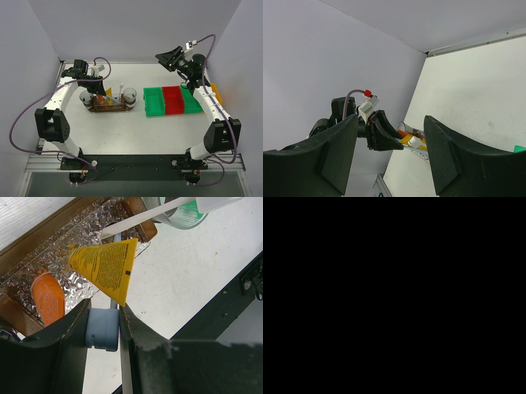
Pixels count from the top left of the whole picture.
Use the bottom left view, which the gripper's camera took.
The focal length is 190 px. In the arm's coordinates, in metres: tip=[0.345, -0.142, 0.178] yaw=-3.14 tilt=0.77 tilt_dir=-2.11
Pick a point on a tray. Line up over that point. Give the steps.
Tray: at (30, 247)
Going straight down, the gripper lands at: (78, 283)
Gap right in the image: about -0.043 m
Gap up in the image: about 0.037 m
Image right, in the arm's axes = (cos(yaw), sin(yaw)) = (cos(-3.14), sin(-3.14)) = (-1.000, -0.002)
Image up, in the arm's axes = (-sin(yaw), cos(yaw)) = (0.002, -1.000)
Move = gap right * image right + gap up * image up = -0.043 * (-1.000, -0.002) + 0.037 * (0.002, -1.000) = (0.043, -0.037) m
Target = tip + move = (0.345, -0.142) + (0.043, -0.037) = (0.388, -0.179) m
Length of the move = sqrt(0.043^2 + (-0.037)^2) = 0.057 m
Lined up before the move (within 0.02 m)? 0.057 >= 0.02, so no
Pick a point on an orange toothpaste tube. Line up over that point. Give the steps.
Orange toothpaste tube: at (48, 300)
Going straight down, the gripper lands at: (78, 283)
Gap right in the image: about -0.041 m
Gap up in the image: about 0.007 m, after correcting for the viewing angle (in raw pixels, the point is below the landing spot)
Image right, in the arm's axes = (cos(yaw), sin(yaw)) = (cos(-3.14), sin(-3.14)) = (-1.000, -0.002)
Image up, in the arm's axes = (-sin(yaw), cos(yaw)) = (0.002, -1.000)
Move = gap right * image right + gap up * image up = -0.041 * (-1.000, -0.002) + 0.007 * (0.002, -1.000) = (0.041, -0.007) m
Target = tip + move = (0.345, -0.142) + (0.041, -0.007) = (0.386, -0.149) m
Length of the move = sqrt(0.041^2 + (-0.007)^2) = 0.042 m
Lined up before the move (within 0.02 m)? 0.042 >= 0.02, so no
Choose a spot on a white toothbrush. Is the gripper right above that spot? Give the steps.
White toothbrush: at (159, 208)
Going straight down, the gripper lands at: (78, 283)
Gap right in the image: about 0.068 m
Gap up in the image: about 0.078 m
Image right, in the arm's axes = (cos(yaw), sin(yaw)) = (cos(-3.14), sin(-3.14)) = (-1.000, -0.002)
Image up, in the arm's axes = (-sin(yaw), cos(yaw)) = (0.002, -1.000)
Move = gap right * image right + gap up * image up = 0.068 * (-1.000, -0.002) + 0.078 * (0.002, -1.000) = (-0.068, -0.078) m
Target = tip + move = (0.345, -0.142) + (-0.068, -0.078) = (0.277, -0.220) m
Length of the move = sqrt((-0.068)^2 + (-0.078)^2) = 0.103 m
Lined up (within 0.02 m)? 0.103 >= 0.02, so no
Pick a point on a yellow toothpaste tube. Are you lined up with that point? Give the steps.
Yellow toothpaste tube: at (106, 268)
Going straight down, the gripper lands at: (78, 283)
Gap right in the image: about 0.005 m
Gap up in the image: about 0.028 m
Image right, in the arm's axes = (cos(yaw), sin(yaw)) = (cos(-3.14), sin(-3.14)) = (-1.000, -0.002)
Image up, in the arm's axes = (-sin(yaw), cos(yaw)) = (0.002, -1.000)
Move = gap right * image right + gap up * image up = 0.005 * (-1.000, -0.002) + 0.028 * (0.002, -1.000) = (-0.005, -0.028) m
Target = tip + move = (0.345, -0.142) + (-0.005, -0.028) = (0.340, -0.170) m
Length of the move = sqrt((-0.005)^2 + (-0.028)^2) = 0.028 m
Lined up (within 0.02 m)? 0.028 >= 0.02, so no
